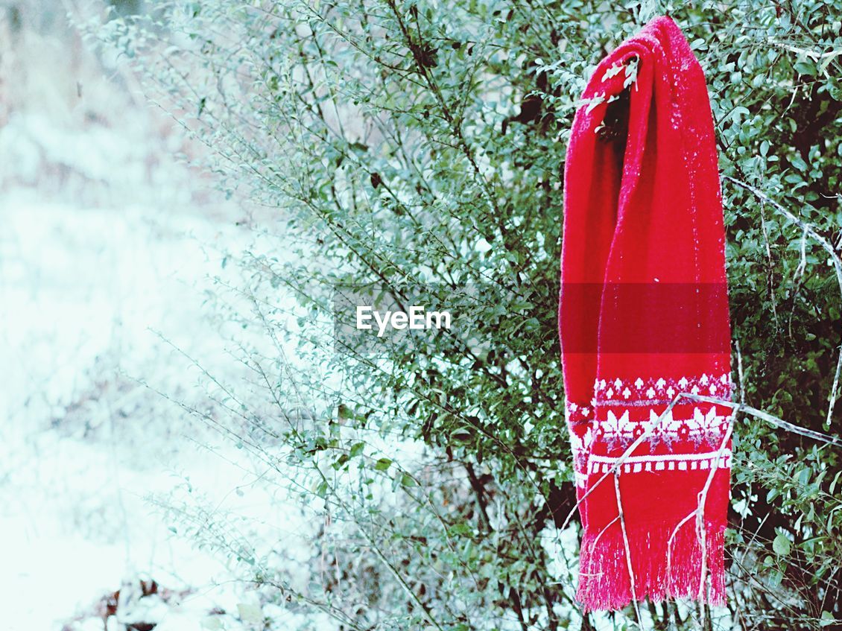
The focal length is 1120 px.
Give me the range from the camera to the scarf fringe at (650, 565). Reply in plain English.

The distance from the camera to the scarf fringe at (650, 565) is 5.0 feet.

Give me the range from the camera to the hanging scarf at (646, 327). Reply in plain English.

The distance from the camera to the hanging scarf at (646, 327) is 5.0 feet.

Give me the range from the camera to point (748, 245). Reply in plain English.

The distance from the camera to point (748, 245) is 6.0 feet.

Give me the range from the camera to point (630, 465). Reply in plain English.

The distance from the camera to point (630, 465) is 5.0 feet.

